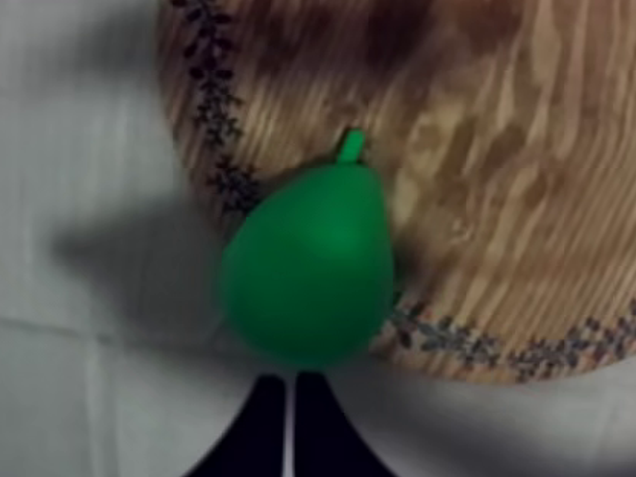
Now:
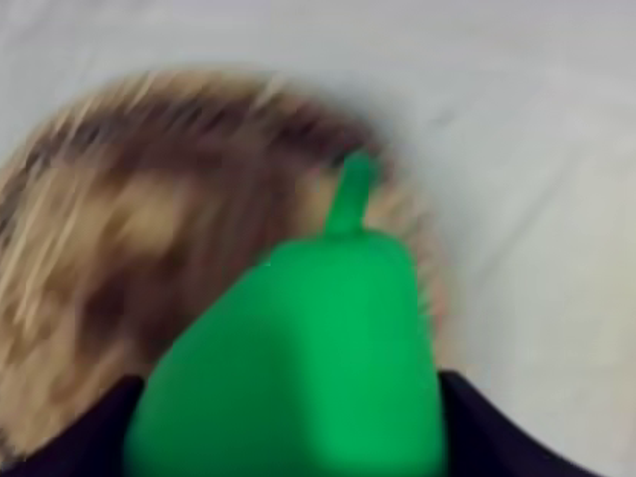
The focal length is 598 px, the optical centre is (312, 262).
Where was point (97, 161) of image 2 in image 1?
out of view
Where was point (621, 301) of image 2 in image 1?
out of view
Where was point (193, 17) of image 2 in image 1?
out of view
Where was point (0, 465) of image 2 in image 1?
hidden
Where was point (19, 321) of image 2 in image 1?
[279, 17]
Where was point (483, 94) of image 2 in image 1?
out of view
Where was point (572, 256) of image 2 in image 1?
out of view
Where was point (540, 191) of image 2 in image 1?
out of view
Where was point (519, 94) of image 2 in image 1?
out of view
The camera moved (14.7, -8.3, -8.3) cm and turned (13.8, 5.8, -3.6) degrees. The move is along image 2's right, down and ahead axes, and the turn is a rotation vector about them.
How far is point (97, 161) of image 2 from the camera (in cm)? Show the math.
In image 1: out of view, so can't triangulate
Estimated depth ≈ 33.3 cm
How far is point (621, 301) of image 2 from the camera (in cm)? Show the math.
In image 1: out of view, so can't triangulate
Estimated depth ≈ 34.4 cm
